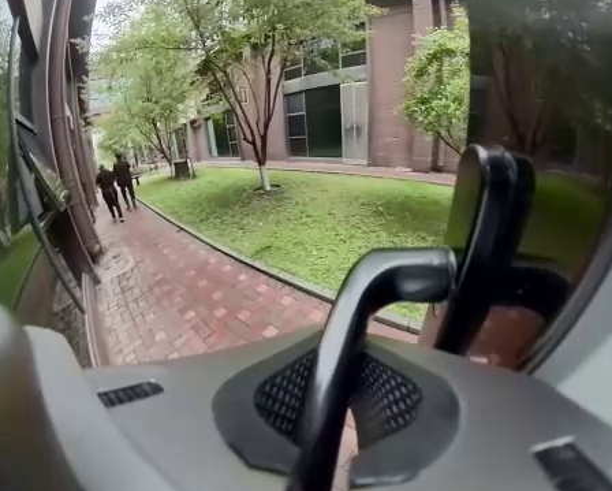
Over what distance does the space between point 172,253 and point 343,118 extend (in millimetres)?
5795

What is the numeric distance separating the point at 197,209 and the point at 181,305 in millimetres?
2552

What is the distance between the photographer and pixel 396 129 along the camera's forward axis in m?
4.728

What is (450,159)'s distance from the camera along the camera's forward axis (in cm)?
416.3

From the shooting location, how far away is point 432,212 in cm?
257.3

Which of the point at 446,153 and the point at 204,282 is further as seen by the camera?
the point at 446,153

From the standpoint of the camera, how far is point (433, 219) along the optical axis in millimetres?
2401

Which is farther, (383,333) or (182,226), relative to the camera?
(182,226)

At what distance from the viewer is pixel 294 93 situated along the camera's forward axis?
6075 millimetres

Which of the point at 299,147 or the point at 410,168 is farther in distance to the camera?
the point at 299,147

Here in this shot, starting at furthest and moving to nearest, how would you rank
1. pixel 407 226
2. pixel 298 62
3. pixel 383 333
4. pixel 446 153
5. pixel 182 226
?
pixel 298 62, pixel 446 153, pixel 182 226, pixel 407 226, pixel 383 333

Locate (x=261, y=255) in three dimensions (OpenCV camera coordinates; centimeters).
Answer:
(-48.1, 10.6, 224.3)

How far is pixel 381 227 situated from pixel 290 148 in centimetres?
628.5

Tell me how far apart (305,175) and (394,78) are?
362.8 cm

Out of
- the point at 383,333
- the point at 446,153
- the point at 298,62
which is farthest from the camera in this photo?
the point at 298,62

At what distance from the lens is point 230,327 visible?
149.7 cm

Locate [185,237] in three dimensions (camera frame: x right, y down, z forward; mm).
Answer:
(-1780, -85, 2886)

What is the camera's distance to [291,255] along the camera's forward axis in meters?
2.173

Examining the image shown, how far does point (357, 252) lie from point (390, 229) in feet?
2.067

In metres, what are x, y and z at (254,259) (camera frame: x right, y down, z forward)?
(-0.540, 0.147, 2.183)

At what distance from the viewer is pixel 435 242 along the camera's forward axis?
1948 millimetres

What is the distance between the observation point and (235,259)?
2.267 m

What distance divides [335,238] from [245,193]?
270.2 centimetres
